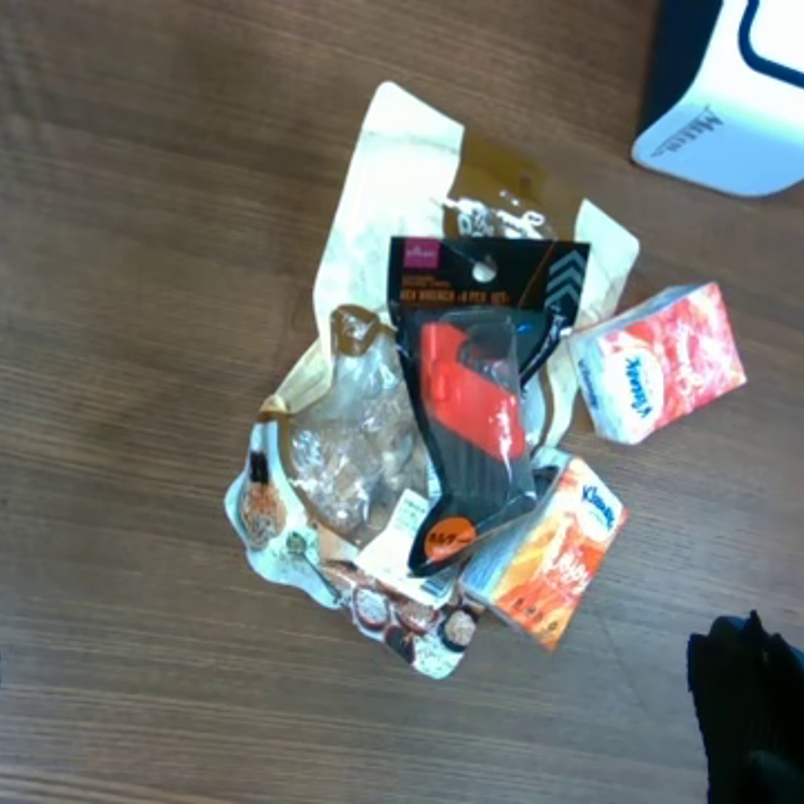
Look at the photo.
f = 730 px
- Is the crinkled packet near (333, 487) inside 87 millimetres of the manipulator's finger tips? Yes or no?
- No.
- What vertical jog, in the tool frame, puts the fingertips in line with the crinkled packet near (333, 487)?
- Down by 86 millimetres.
